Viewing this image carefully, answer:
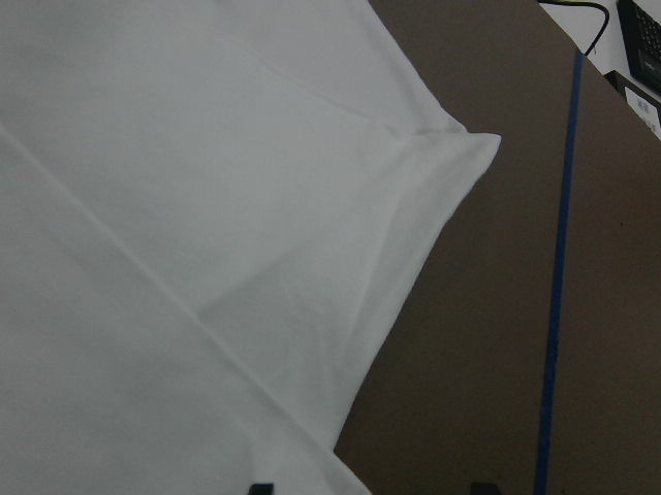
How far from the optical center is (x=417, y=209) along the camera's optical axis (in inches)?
8.97

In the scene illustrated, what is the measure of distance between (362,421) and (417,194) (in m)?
0.11

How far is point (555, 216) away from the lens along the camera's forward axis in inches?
12.74

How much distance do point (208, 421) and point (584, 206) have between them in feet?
1.00

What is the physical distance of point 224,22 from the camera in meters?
0.20

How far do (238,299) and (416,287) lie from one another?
0.10m

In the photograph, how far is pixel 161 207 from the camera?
171 millimetres

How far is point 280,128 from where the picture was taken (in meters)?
0.21

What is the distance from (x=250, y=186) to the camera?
0.19m

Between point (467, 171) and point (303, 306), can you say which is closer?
point (303, 306)

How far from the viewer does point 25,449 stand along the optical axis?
0.13 meters

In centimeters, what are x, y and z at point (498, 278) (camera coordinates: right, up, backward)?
(9.5, -1.9, -27.4)

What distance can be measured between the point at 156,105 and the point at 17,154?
0.165 feet

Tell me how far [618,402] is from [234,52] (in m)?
0.32

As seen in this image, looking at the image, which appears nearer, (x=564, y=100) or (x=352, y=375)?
(x=352, y=375)

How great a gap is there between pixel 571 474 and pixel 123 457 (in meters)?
0.24

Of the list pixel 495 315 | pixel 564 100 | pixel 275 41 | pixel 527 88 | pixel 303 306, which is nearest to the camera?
pixel 303 306

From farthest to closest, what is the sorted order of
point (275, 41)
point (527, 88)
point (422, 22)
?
point (527, 88) → point (422, 22) → point (275, 41)

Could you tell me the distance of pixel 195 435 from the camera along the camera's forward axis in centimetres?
15.9

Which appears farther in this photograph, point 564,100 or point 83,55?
point 564,100

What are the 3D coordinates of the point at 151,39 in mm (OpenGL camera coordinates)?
(-69, 80, -184)

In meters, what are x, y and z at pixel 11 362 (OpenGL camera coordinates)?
(-0.092, -0.034, -0.137)

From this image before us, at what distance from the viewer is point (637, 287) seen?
0.37 metres
